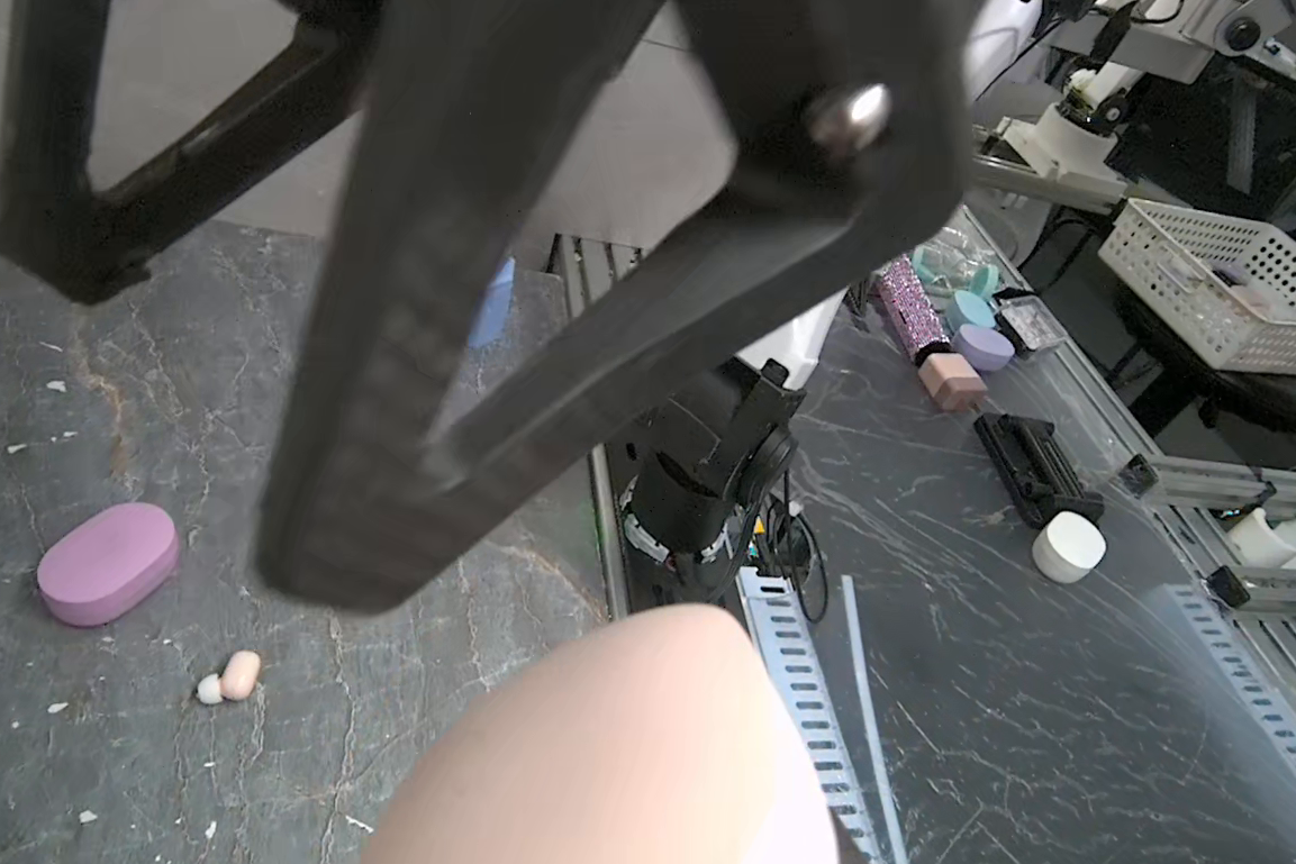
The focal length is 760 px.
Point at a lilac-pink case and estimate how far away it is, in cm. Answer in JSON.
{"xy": [117, 556], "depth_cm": 36.0}
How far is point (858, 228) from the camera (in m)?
0.079
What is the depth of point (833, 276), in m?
0.082
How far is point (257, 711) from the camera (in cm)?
35.5
